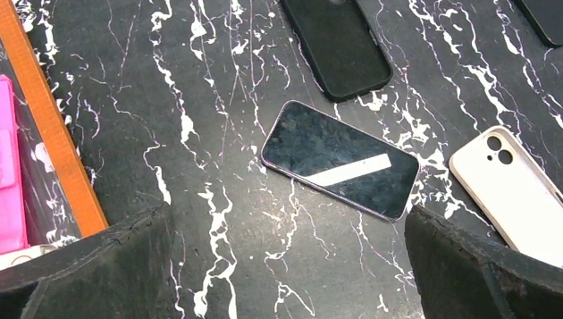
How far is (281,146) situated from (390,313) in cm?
18.2

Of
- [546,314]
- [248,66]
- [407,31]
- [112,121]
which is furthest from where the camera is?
[407,31]

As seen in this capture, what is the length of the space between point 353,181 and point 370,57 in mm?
138

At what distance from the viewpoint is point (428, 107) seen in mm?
400

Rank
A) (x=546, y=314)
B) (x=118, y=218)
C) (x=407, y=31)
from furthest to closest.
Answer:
(x=407, y=31)
(x=118, y=218)
(x=546, y=314)

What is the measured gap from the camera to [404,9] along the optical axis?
43.3 cm

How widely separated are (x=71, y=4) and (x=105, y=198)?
211 mm

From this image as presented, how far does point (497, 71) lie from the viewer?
418 millimetres

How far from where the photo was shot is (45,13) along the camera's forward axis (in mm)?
401

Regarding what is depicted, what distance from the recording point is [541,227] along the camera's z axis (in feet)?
1.212

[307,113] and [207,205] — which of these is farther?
[307,113]

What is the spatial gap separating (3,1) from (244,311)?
366mm

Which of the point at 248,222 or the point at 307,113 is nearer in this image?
the point at 248,222

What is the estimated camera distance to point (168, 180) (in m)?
0.360

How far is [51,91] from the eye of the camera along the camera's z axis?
1.239 feet

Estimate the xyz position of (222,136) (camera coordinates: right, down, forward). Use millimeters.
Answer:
(-57, -22, 375)

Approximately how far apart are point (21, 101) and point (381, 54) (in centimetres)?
35.6

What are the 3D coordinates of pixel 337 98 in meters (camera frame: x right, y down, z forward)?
(0.056, -0.061, 0.387)

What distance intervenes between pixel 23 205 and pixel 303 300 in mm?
249

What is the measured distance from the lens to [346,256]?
1.149 ft

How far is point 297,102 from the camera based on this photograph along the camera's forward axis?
387 mm

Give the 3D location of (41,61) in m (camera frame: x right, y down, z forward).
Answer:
(-0.235, -0.096, 0.386)
